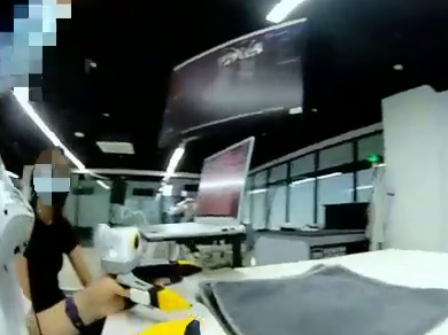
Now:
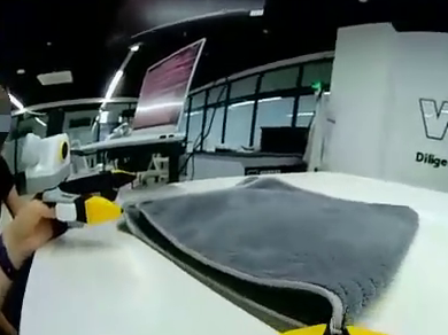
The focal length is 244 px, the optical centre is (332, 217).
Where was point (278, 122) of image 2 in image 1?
[340, 198]
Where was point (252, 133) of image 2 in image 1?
[315, 211]
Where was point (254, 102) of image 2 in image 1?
[314, 179]
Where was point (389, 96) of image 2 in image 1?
[442, 161]
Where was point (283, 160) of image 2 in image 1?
[345, 237]
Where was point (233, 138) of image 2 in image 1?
[297, 216]
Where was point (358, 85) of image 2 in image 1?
[411, 154]
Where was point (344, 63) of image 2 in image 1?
[393, 134]
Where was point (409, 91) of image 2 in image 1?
out of view
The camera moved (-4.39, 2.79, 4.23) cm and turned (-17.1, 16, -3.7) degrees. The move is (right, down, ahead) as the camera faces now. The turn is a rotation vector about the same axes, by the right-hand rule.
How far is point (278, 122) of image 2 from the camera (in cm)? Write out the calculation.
Match in image 1: (340, 198)
Lens distortion: too large to triangulate
Estimated depth ≈ 406.9 cm
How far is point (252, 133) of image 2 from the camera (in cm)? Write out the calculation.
Match in image 1: (315, 211)
Lens distortion: too large to triangulate
Estimated depth ≈ 441.0 cm
